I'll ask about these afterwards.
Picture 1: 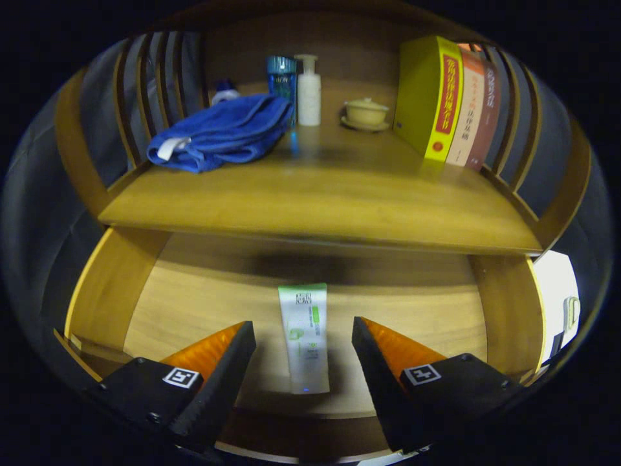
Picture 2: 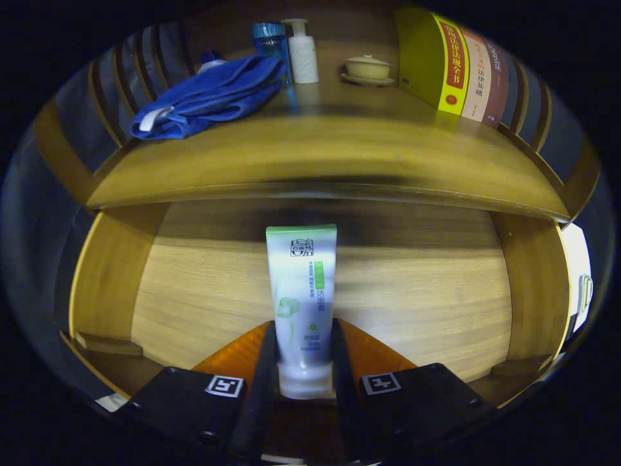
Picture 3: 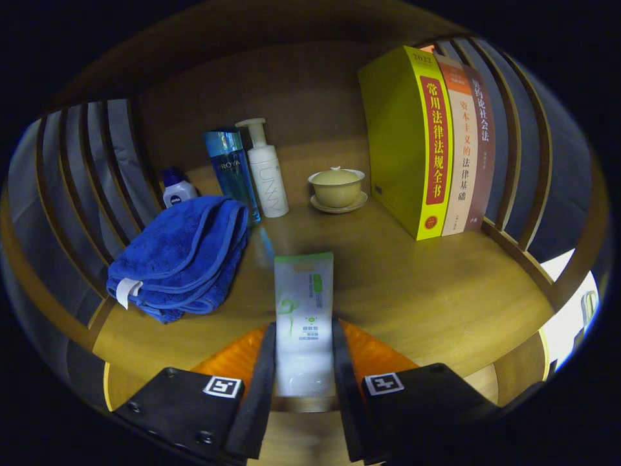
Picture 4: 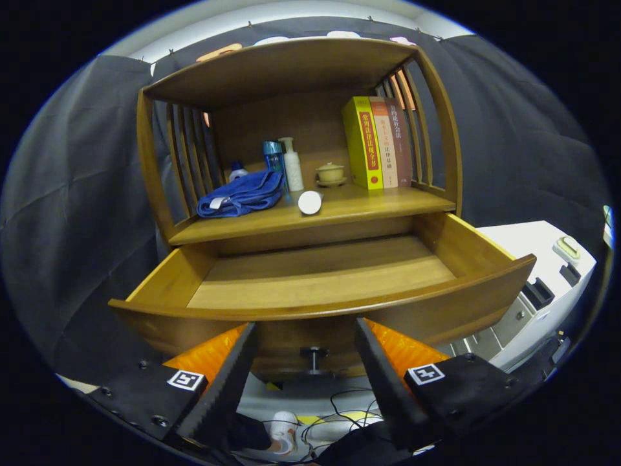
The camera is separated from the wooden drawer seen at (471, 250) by 25.9 centimetres.
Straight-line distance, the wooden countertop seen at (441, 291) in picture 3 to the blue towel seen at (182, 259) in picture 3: 25.6 centimetres.
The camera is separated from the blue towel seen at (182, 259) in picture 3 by 18.0 centimetres.
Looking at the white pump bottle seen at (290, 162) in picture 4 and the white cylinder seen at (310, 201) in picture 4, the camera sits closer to the white cylinder.
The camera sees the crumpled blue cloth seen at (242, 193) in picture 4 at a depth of 43.9 centimetres.
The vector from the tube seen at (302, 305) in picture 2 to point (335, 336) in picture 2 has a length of 3.1 centimetres.
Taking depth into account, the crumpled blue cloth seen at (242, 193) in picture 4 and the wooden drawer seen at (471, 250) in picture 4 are 45.6 centimetres apart.
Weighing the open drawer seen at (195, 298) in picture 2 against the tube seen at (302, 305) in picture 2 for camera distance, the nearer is the tube.
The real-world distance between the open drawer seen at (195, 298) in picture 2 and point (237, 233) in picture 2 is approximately 10.8 centimetres.
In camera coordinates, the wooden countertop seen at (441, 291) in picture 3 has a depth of 17.0 centimetres.
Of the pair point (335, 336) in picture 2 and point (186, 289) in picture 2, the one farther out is point (186, 289) in picture 2.
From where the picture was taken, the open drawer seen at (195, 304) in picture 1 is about 23.0 centimetres away.
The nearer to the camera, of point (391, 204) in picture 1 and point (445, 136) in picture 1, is point (391, 204) in picture 1.
